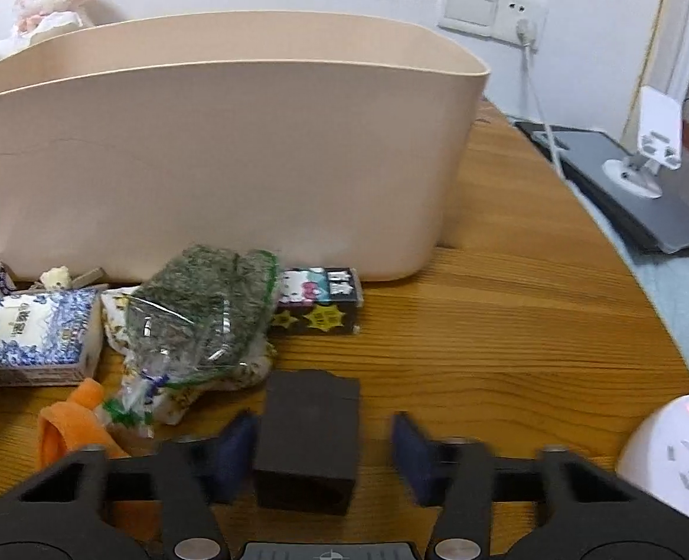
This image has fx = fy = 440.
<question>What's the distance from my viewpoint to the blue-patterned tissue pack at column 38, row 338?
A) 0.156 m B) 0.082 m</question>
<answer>A)</answer>
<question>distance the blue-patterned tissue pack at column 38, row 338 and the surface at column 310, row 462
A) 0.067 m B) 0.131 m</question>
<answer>B)</answer>
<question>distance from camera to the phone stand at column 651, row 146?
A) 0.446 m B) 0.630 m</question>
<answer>A)</answer>
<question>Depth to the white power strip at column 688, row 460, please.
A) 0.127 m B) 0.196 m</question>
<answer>A)</answer>
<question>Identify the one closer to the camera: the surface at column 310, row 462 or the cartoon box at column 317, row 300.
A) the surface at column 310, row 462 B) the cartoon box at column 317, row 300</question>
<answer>A)</answer>
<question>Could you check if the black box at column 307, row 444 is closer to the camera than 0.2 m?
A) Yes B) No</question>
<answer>A)</answer>
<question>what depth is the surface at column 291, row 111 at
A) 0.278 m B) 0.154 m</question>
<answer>B)</answer>
